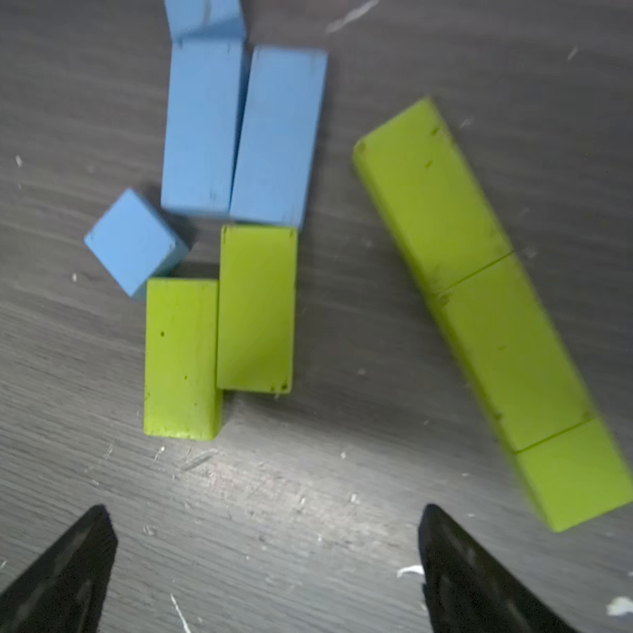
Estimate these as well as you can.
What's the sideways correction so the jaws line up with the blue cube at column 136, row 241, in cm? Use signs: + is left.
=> +5.7
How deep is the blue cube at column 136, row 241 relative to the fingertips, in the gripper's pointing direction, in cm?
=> 7.9
